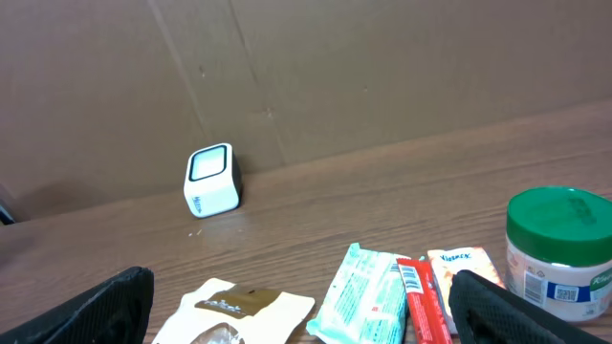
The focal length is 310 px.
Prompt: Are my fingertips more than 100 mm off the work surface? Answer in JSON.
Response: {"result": true}

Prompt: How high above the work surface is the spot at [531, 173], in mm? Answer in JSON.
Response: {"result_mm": 0}

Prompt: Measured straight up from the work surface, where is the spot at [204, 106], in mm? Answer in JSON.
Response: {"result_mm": 163}

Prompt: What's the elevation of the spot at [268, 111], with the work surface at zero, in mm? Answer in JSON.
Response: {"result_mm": 120}

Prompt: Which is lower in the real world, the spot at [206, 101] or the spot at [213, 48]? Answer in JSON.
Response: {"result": "spot at [206, 101]"}

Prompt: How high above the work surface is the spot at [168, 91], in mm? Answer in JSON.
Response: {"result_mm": 209}

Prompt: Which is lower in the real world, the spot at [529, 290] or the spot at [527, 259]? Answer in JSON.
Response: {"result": "spot at [529, 290]"}

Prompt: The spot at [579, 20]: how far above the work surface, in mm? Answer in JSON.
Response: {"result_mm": 138}

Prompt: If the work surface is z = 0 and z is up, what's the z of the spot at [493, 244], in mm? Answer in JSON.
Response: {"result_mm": 0}

